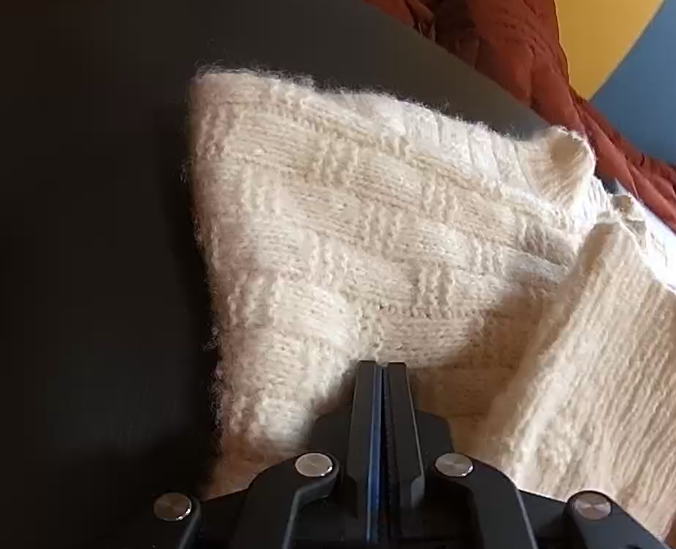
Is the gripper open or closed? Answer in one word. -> Closed
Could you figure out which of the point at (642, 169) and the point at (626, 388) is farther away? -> point at (642, 169)
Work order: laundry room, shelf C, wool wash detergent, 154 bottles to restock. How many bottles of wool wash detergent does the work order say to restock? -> The work order says to restock 154 bottles.
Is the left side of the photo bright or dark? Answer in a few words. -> Very dark, almost black.
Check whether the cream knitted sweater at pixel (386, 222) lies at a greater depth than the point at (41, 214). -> yes
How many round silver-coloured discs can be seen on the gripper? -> There are four round silver-coloured discs on the gripper.
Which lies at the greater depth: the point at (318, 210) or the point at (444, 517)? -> point at (318, 210)
